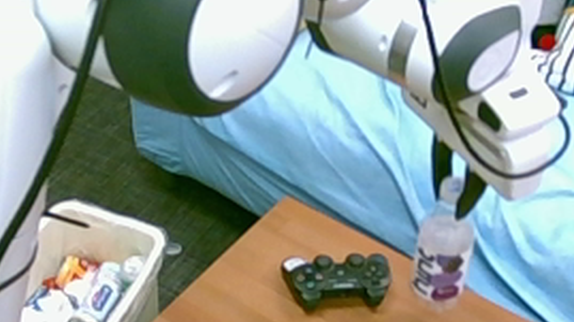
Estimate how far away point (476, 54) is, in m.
0.673
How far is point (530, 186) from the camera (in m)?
0.818
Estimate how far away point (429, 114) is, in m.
0.903
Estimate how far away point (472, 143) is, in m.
0.849
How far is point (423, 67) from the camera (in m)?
0.687
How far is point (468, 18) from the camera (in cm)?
67.0
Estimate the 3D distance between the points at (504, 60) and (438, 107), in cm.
17.5
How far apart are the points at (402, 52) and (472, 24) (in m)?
0.060
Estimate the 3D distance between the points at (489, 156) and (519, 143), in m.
0.050
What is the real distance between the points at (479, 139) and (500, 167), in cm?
3.7
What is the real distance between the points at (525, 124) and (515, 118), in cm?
1.2
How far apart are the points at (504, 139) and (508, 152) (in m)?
0.013
